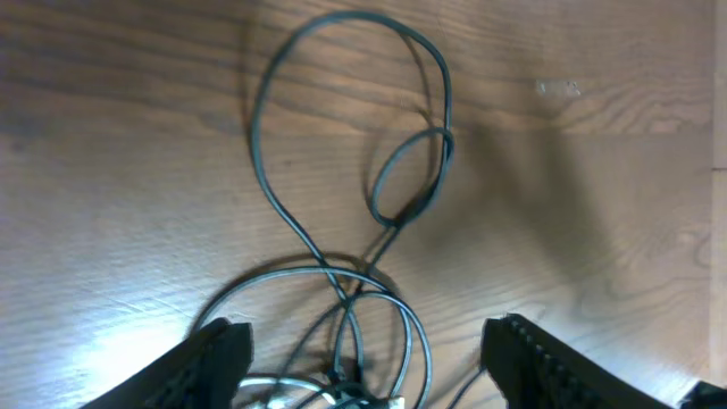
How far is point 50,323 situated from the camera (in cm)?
16.3

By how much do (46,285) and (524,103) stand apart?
368mm

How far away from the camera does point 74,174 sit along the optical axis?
0.542 feet

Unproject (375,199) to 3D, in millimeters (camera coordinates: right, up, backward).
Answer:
(6, 4, -254)

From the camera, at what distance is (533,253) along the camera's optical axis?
36.5 centimetres

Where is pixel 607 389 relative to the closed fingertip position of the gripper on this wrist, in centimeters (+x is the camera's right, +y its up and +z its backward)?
(4.0, 0.4, 3.5)

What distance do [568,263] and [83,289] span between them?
0.42 metres

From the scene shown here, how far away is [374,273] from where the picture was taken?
0.26 metres

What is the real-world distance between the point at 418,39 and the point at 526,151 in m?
0.16

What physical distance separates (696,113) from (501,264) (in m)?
0.54

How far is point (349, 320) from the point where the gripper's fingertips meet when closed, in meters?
0.16

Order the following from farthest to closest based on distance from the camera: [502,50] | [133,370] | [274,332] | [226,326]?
[502,50] > [274,332] > [133,370] > [226,326]

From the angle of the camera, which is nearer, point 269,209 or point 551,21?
point 269,209

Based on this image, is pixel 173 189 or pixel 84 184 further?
pixel 173 189

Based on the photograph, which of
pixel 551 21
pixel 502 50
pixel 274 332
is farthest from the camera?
pixel 551 21

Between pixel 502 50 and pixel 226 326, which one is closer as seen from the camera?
pixel 226 326

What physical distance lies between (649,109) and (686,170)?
175 millimetres

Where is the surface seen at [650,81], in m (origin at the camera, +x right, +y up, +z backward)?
(0.390, 0.171, -0.501)

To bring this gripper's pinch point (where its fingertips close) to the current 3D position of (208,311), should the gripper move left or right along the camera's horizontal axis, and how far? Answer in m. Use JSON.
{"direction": "left", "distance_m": 0.084}

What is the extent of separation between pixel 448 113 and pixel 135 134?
21.1 centimetres

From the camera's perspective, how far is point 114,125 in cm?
17.3

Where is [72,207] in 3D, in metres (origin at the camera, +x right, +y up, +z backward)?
(-0.133, -0.001, -0.165)

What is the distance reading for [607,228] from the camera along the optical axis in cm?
44.8

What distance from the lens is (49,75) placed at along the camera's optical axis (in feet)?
0.52

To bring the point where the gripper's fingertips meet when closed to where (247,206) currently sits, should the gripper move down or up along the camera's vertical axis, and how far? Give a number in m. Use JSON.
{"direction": "up", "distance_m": 0.033}

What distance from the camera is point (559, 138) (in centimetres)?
38.1

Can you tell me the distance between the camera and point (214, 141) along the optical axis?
19.8cm
